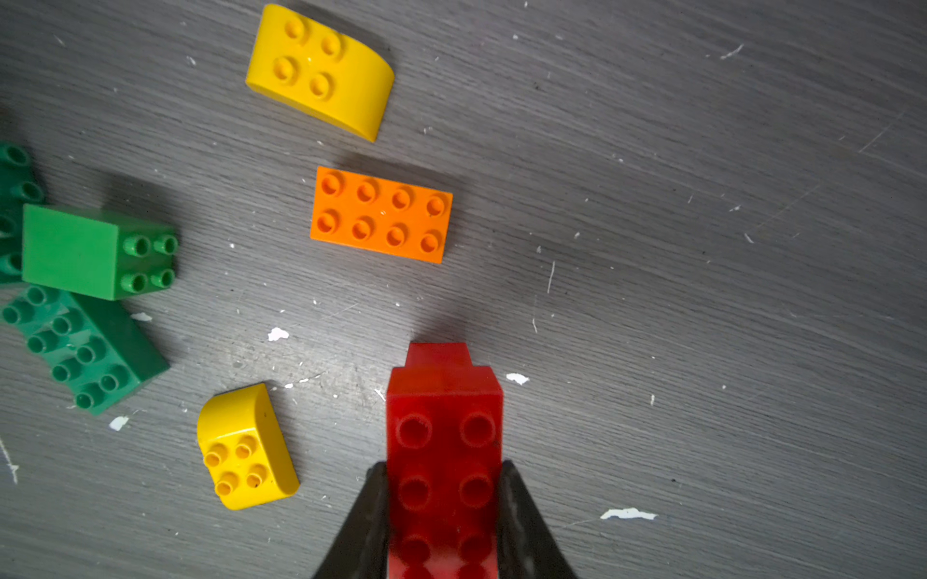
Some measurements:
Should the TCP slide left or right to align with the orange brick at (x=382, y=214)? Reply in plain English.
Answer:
Left!
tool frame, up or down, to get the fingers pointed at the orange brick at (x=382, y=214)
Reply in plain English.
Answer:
It's up.
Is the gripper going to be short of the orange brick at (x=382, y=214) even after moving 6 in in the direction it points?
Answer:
no
